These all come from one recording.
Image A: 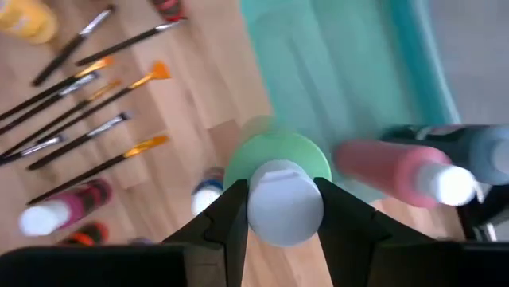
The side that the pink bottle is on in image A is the right.
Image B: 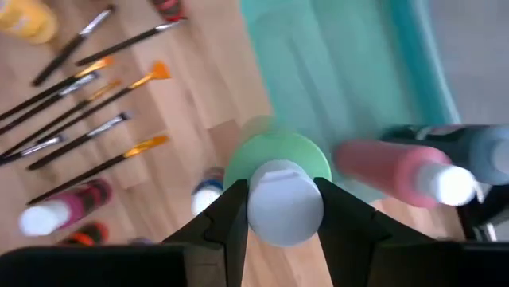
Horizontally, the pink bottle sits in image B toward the right.
